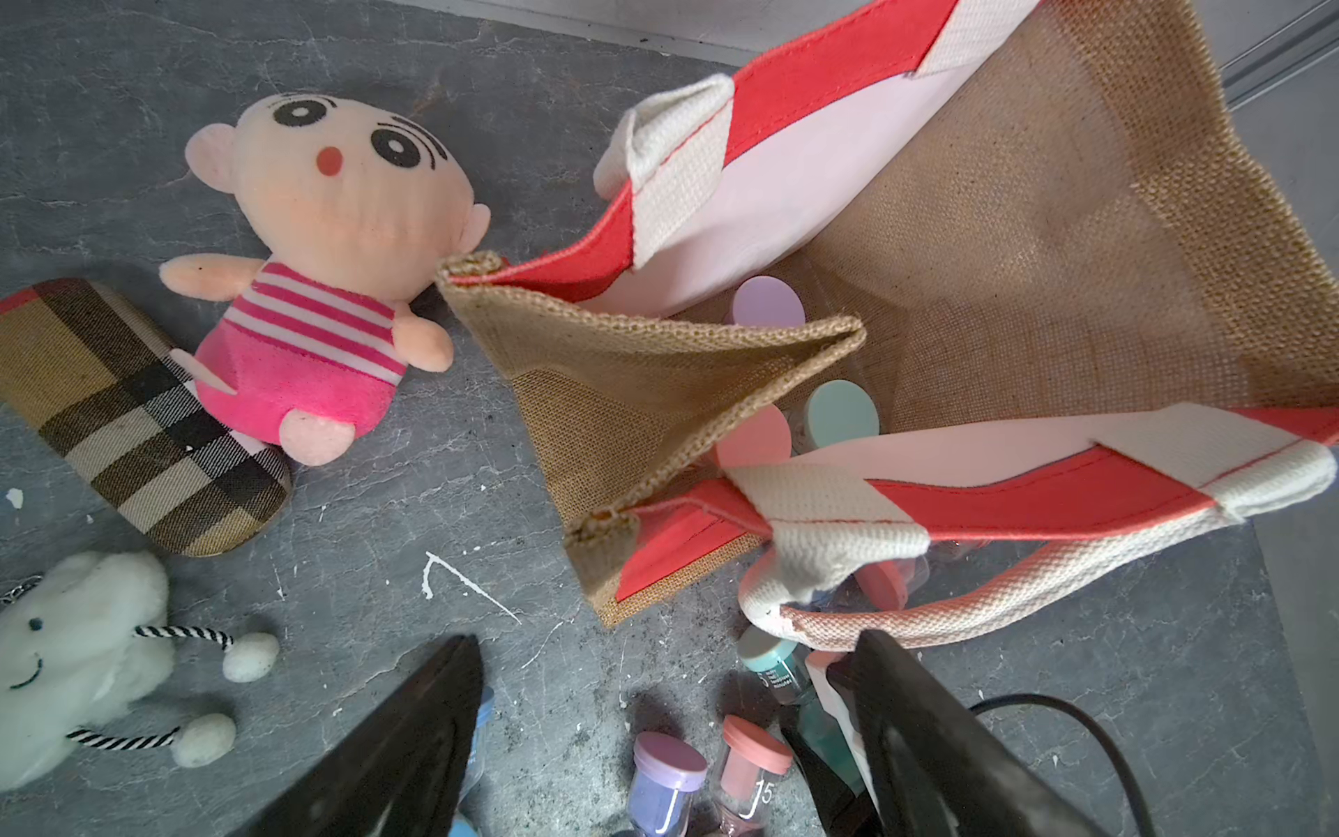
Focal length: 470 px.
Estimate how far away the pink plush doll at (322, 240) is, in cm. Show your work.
Physical size ≈ 16.6 cm
Opposite edges: (269, 442), (359, 103)
Apparent size = √((359 − 269)² + (442 − 103)²) = 351 px
Distance from the camera = focal length × physical size ÷ apparent size = 470 × 16.6 ÷ 351 = 22.2 cm
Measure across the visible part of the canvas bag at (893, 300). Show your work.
Physical size ≈ 16.3 cm
Opposite edges: (785, 46), (1027, 613)
Apparent size = √((1027 − 785)² + (613 − 46)²) = 616 px
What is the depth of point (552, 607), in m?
0.294
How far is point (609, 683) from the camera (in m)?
0.294
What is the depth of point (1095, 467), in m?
0.132
